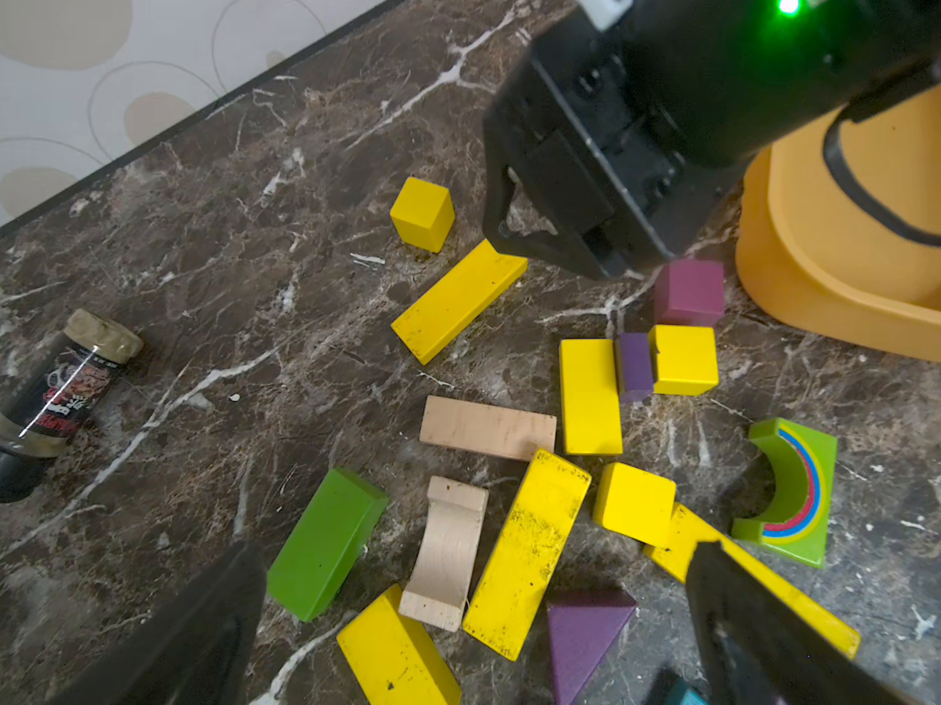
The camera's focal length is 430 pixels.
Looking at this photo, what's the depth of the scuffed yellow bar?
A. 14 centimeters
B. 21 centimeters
B
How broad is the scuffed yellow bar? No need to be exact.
3 centimeters
